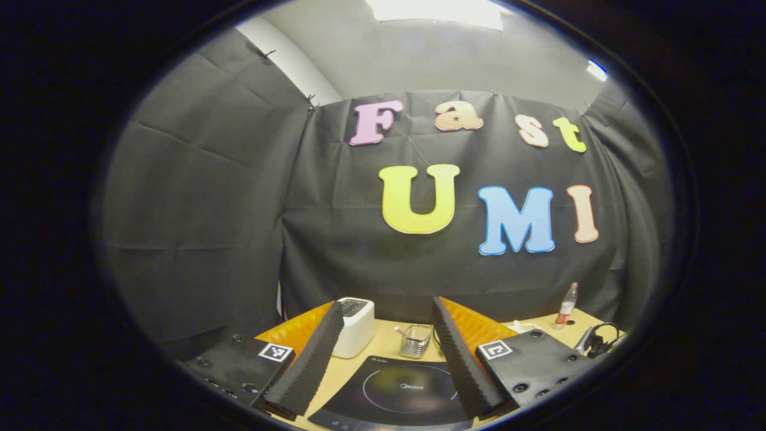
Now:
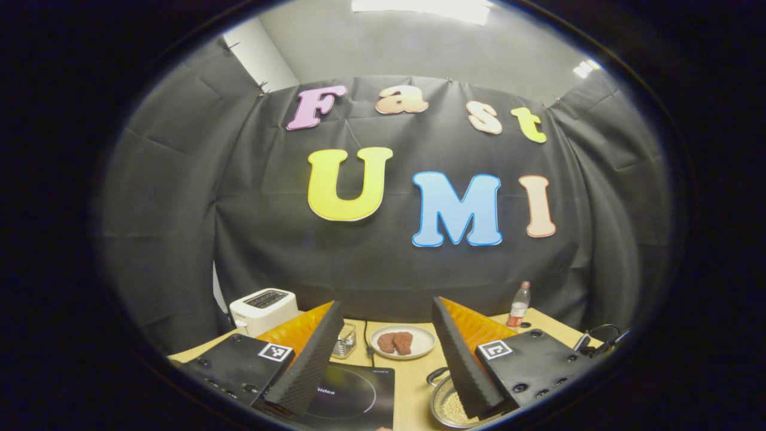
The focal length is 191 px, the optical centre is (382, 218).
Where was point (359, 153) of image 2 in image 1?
[428, 170]
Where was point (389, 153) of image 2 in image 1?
[456, 170]
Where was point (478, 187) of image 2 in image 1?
[534, 199]
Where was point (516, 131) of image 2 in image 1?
[560, 142]
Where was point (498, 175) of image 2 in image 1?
[549, 187]
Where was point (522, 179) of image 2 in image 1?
[569, 190]
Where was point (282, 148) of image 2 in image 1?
[349, 164]
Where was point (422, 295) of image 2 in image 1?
[486, 298]
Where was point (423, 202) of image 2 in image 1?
[489, 214]
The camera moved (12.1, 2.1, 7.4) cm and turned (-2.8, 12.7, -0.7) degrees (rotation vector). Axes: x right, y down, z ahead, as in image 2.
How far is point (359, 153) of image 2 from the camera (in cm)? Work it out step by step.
Match in image 1: (428, 170)
Lens distortion: too large to triangulate
Depth by eye ~ 74.4 cm
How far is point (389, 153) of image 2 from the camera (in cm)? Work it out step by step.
Match in image 1: (456, 170)
Lens distortion: too large to triangulate
Depth by eye ~ 74.1 cm
